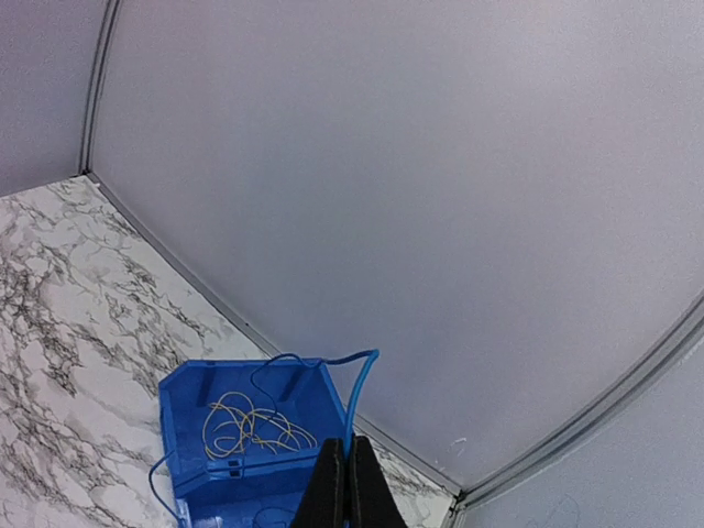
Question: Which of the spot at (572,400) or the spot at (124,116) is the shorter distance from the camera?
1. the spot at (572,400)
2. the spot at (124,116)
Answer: 1. the spot at (572,400)

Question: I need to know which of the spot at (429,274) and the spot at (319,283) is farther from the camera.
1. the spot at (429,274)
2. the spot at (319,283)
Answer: 2. the spot at (319,283)

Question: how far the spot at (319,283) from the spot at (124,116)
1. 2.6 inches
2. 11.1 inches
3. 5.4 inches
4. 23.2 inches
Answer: 4. 23.2 inches

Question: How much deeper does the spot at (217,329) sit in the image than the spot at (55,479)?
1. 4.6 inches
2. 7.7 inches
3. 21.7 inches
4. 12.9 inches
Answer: 4. 12.9 inches

